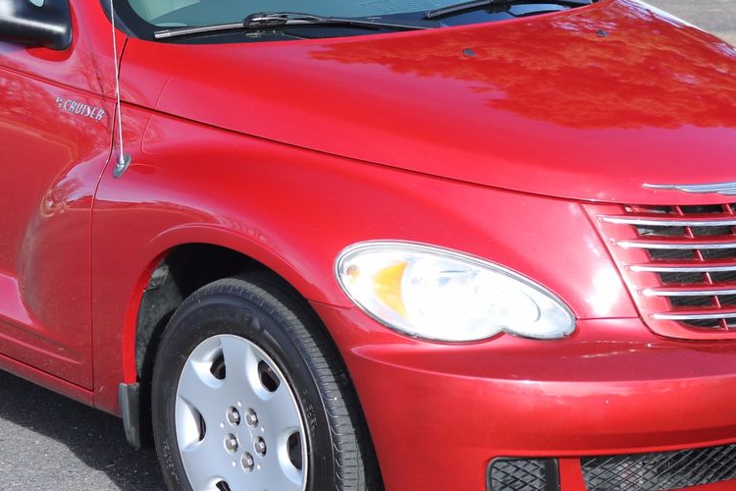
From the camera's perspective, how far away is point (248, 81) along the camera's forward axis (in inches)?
159

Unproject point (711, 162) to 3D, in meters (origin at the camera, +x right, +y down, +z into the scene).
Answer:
(0.75, -0.18, 3.88)

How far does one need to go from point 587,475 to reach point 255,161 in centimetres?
99

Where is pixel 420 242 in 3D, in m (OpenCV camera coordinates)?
(0.11, -0.01, 3.69)

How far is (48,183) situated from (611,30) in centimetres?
154

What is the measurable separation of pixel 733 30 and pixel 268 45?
6.89 meters

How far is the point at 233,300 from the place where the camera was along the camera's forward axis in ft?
12.7

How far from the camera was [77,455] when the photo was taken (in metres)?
4.77

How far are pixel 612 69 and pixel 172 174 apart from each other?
44.0 inches

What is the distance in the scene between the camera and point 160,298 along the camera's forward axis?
13.8 ft

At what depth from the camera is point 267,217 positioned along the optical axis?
380 centimetres

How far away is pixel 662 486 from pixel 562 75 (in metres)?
1.01

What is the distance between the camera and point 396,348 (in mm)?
3628

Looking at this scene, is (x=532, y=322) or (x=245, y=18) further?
(x=245, y=18)

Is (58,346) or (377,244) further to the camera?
(58,346)

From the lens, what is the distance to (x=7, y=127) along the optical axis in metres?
4.40

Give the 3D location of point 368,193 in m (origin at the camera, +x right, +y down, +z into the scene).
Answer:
(0.00, -0.11, 3.77)

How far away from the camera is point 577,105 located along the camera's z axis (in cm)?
403

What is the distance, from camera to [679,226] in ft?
12.4

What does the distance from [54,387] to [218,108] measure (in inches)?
38.2
